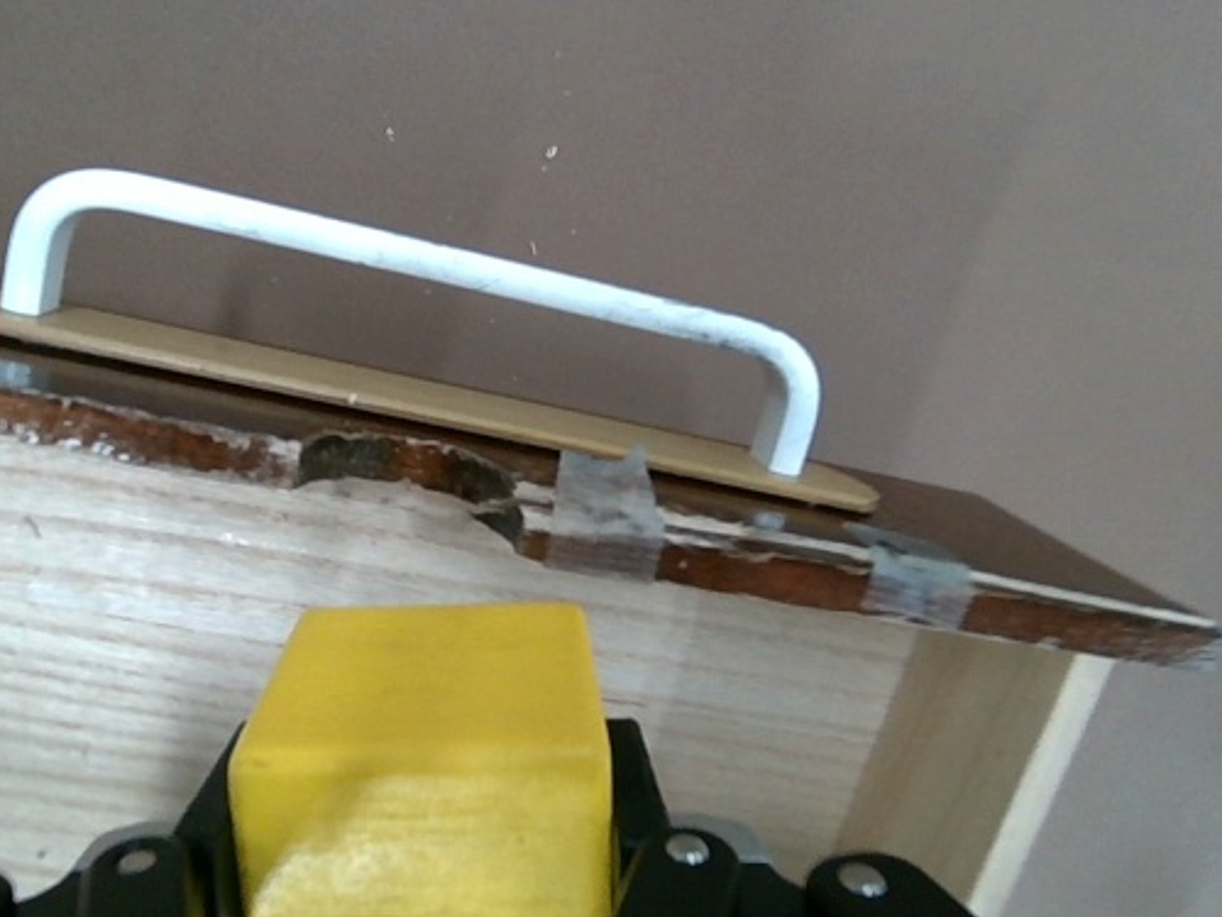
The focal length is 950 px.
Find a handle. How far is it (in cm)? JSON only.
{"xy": [414, 257], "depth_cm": 18.3}
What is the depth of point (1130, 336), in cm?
36.5
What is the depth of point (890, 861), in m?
0.107
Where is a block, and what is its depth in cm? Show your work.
Location: (421, 820)
Opposite edges: (231, 810), (612, 800)
Size in the image = √((612 − 231)² + (810 − 800)²) = 381 px
Real size ≈ 5.0 cm
Depth = focal length × real size ÷ size in the image = 950 × 5.0 ÷ 381 = 12.5 cm
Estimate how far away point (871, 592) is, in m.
0.172
